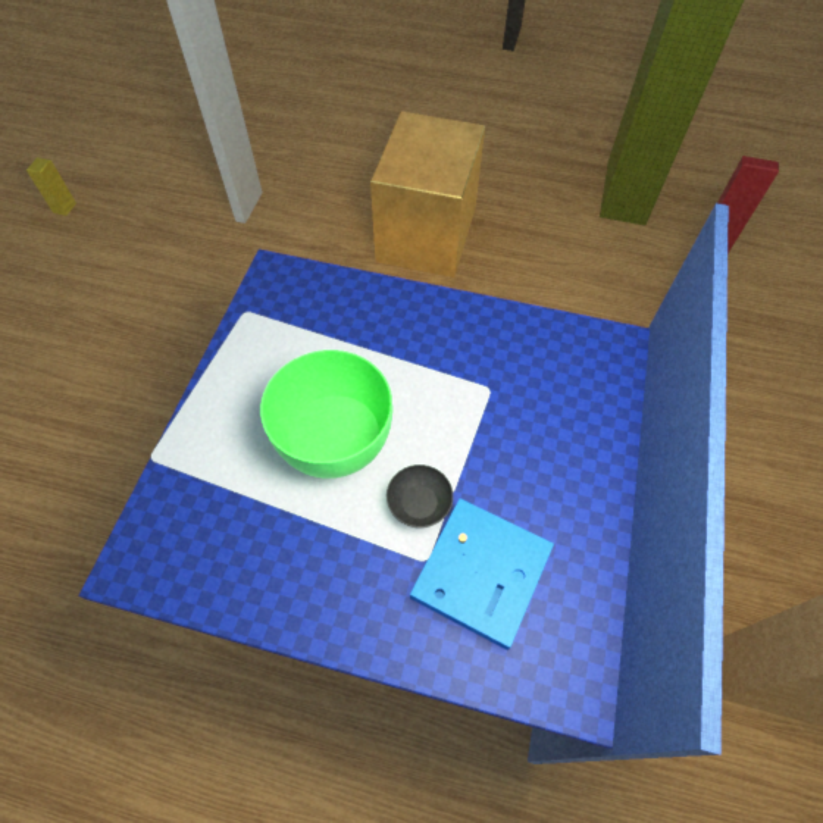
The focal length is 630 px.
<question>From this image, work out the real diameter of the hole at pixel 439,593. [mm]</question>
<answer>17</answer>
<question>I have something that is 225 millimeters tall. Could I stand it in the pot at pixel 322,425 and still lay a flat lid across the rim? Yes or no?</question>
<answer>No</answer>
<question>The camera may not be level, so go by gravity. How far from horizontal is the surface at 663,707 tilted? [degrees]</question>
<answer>90</answer>
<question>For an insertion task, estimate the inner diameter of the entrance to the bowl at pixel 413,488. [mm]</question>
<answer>114</answer>
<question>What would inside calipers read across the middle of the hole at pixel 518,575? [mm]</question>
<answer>22</answer>
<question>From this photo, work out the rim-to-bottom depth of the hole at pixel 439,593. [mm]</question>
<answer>20</answer>
